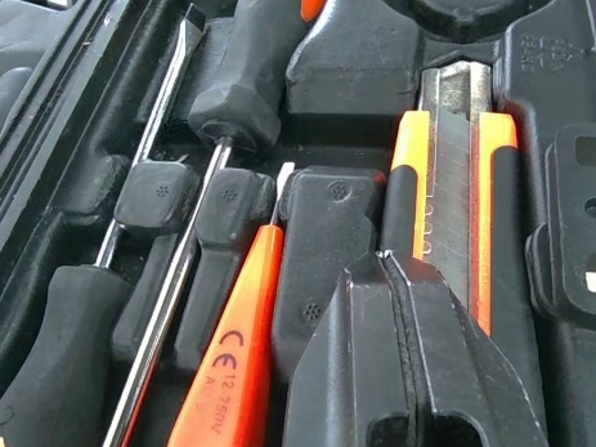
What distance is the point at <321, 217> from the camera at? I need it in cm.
Estimated at 11.3 centimeters.
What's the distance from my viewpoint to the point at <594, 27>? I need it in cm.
Roughly 12.1 centimeters from the viewpoint.
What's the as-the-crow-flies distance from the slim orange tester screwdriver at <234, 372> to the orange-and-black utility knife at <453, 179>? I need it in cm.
Roughly 6.3 centimeters in a straight line.
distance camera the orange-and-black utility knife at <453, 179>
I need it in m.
0.114 meters or so.
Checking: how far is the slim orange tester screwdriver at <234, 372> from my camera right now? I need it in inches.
4.0 inches, roughly.
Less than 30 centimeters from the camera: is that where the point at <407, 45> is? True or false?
true
